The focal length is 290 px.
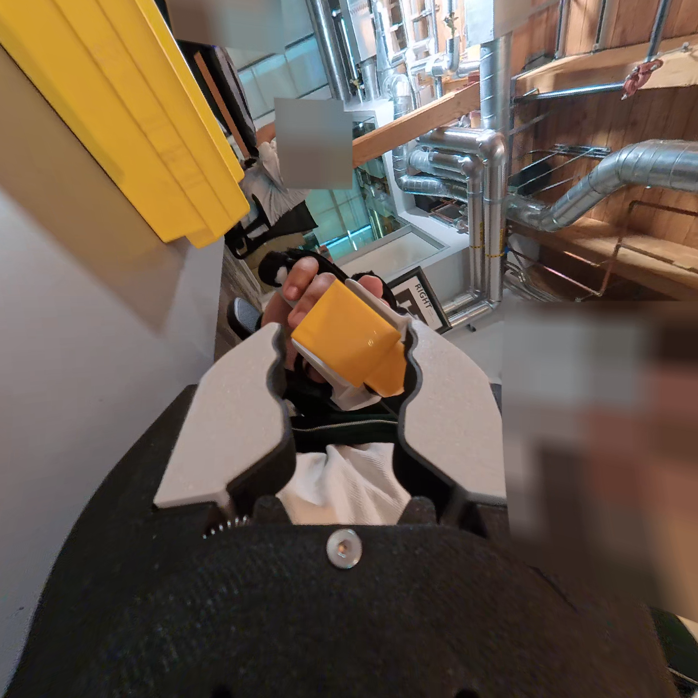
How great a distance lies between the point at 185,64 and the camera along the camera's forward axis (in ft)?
1.22

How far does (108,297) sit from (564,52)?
12.210 ft

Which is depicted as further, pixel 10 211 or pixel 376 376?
pixel 10 211

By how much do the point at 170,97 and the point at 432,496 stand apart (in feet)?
1.12

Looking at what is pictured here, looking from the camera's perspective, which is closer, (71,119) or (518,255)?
(71,119)

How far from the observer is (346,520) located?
268 mm

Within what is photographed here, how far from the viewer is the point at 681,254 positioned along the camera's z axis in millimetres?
2153

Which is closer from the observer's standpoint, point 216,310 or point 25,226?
point 25,226

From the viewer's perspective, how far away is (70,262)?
0.18 m

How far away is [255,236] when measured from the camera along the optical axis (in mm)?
2079

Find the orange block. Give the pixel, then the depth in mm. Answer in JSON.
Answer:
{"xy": [347, 345], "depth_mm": 128}

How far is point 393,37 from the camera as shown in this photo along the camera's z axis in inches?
138.29

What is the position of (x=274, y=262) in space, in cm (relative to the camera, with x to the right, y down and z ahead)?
(-6.0, -6.9, 23.4)

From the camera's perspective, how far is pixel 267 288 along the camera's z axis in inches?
180.22

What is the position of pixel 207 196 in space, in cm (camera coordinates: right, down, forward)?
(-14.2, -15.3, 29.4)

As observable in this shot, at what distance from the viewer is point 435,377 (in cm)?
9.4

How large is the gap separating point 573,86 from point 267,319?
3.07 metres

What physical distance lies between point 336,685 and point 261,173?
2.22m
